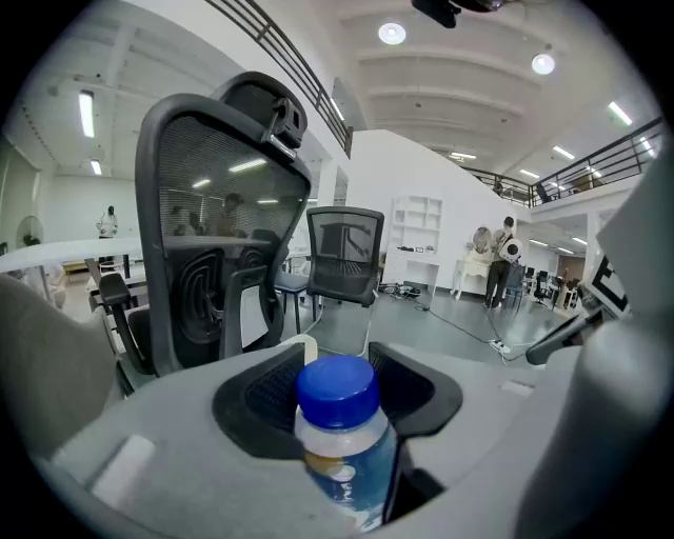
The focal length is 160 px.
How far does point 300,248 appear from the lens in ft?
8.87

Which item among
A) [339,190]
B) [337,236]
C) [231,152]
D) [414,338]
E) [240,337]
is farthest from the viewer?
[339,190]

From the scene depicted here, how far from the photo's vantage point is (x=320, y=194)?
9.470ft

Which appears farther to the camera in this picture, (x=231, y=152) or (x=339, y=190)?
(x=339, y=190)

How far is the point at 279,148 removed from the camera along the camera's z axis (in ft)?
0.98

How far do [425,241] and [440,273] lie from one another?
2.431 feet

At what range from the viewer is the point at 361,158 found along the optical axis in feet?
11.09

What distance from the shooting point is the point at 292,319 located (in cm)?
150.2

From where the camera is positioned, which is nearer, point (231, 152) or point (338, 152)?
point (231, 152)

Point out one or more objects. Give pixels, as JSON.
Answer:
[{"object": "bottle", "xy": [343, 447]}]

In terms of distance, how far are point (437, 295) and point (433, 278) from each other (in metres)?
0.34

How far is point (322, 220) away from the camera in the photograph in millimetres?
962

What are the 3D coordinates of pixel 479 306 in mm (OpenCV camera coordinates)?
(2533, 728, 2184)

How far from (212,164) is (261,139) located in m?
0.12

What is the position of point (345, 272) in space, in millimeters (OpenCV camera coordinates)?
(68, 44, 1068)

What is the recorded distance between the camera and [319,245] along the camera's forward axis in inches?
42.28

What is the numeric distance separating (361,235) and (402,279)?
2.25 metres

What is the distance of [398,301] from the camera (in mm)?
2293
